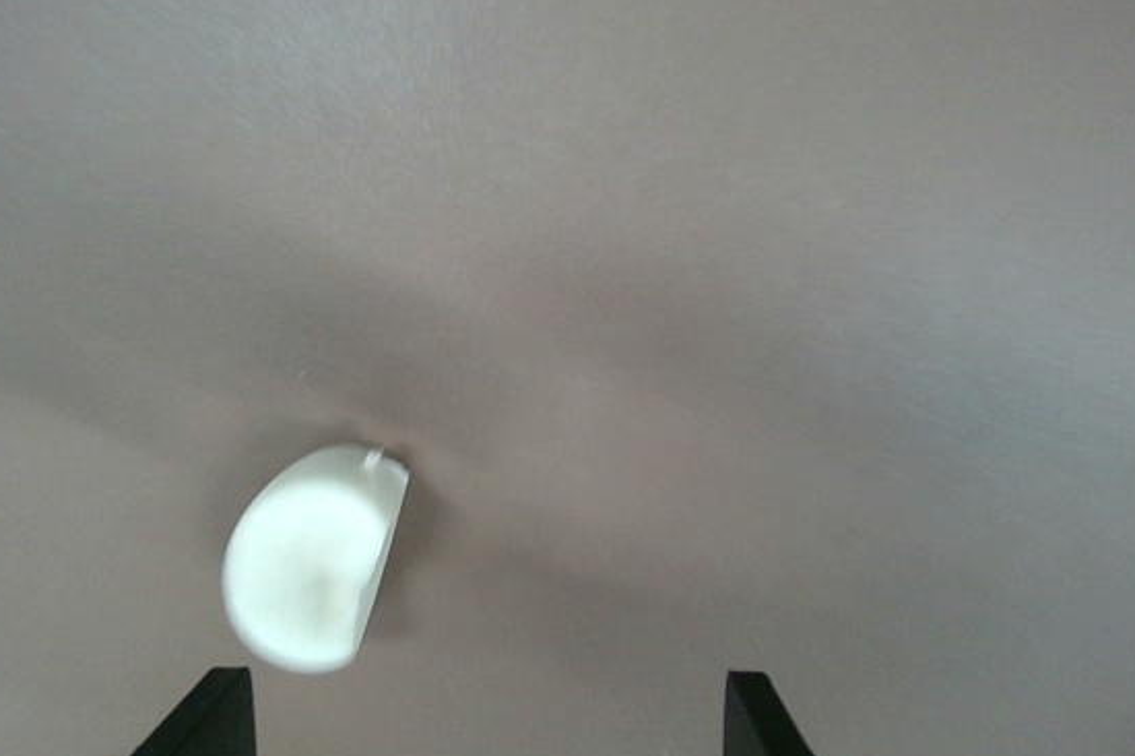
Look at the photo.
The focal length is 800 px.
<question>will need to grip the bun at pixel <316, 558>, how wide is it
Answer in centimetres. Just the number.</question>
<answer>4.4</answer>
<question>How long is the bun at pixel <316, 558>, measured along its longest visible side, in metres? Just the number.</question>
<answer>0.066</answer>
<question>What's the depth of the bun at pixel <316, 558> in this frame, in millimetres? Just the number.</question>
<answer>224</answer>
